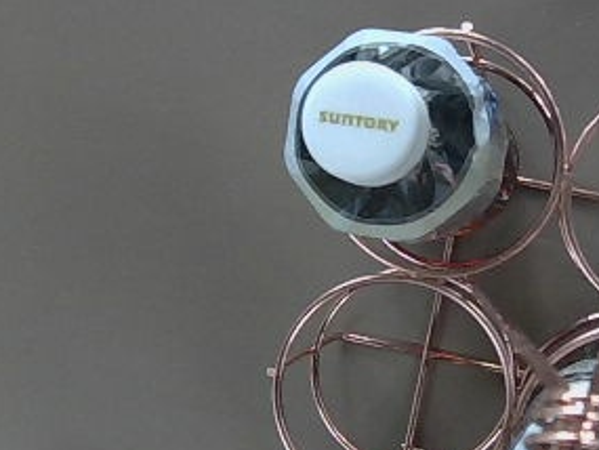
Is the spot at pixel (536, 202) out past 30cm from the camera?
Yep
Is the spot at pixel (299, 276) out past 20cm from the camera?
Yep
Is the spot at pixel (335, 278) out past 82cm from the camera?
Nope
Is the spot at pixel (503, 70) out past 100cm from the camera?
Nope
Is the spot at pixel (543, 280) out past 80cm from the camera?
Nope
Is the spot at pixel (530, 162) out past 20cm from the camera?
Yep
